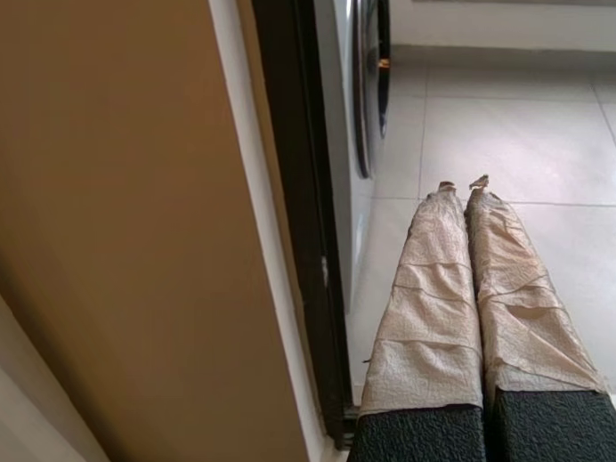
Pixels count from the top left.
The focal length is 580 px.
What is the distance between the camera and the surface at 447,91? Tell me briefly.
Roughly 1996 mm from the viewpoint.
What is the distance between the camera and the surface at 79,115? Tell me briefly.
Roughly 511 mm from the viewpoint.
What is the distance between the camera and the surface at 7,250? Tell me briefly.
Roughly 640 mm from the viewpoint.
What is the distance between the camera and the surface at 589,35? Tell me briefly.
Roughly 1922 mm from the viewpoint.
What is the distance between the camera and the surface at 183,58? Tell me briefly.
Roughly 458 mm from the viewpoint.
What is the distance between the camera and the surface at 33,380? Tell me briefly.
Roughly 675 mm from the viewpoint.
